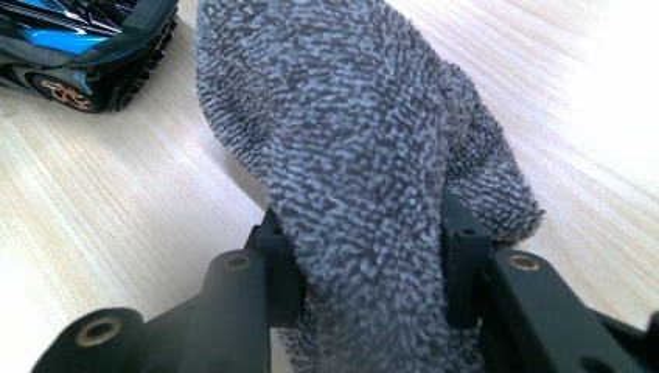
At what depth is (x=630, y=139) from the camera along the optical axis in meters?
0.131

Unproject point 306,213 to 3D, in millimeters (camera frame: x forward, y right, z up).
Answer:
(71, -5, -6)

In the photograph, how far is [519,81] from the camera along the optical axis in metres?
0.141

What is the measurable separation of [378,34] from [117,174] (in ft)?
0.350

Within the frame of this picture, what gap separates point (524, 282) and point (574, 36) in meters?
0.144

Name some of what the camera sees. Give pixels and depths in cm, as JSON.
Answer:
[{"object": "cloth", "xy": [366, 156], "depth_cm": 7.0}]

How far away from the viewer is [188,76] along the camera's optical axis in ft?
0.464

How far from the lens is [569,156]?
128mm

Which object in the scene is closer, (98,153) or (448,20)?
(98,153)

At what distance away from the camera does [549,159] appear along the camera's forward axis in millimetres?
128

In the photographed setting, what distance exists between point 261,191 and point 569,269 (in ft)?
0.354

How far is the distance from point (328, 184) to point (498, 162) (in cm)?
5.8

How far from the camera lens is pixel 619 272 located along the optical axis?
0.112 m

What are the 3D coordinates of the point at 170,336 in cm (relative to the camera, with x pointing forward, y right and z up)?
(5.7, -2.7, -2.6)

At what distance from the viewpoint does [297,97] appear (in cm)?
7.5

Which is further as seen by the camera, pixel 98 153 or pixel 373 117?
pixel 98 153

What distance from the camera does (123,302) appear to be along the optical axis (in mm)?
108

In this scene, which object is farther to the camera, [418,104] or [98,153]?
[98,153]
